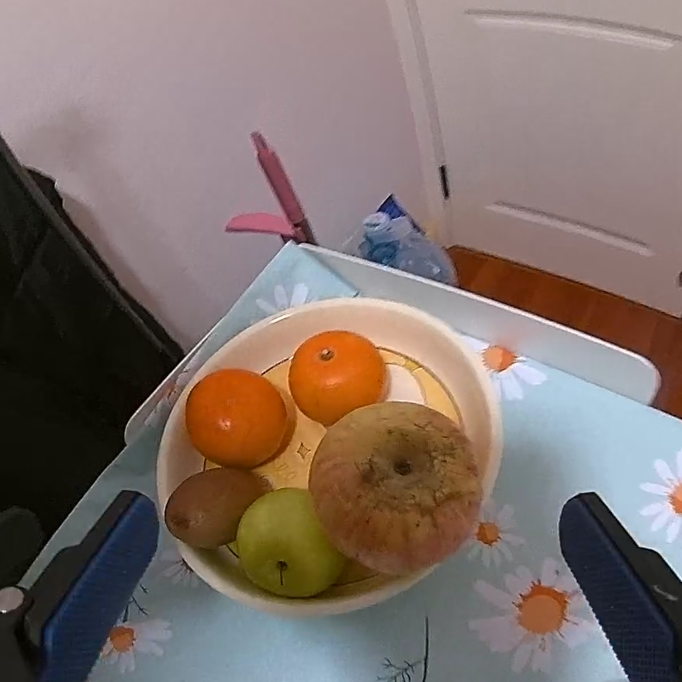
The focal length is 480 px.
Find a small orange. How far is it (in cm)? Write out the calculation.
Pixel: (339, 374)
Endpoints: (292, 395), (378, 351)
Apparent size = √((378 - 292)² + (395 - 351)²) = 97 px
Real size ≈ 5.5 cm
Depth = focal length · real size / apparent size = 480 · 5.5 / 97 = 27.2 cm
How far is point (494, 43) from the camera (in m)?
0.88
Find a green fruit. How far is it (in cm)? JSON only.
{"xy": [287, 556], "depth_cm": 20.0}
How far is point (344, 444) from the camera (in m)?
0.18
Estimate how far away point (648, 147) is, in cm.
83.6
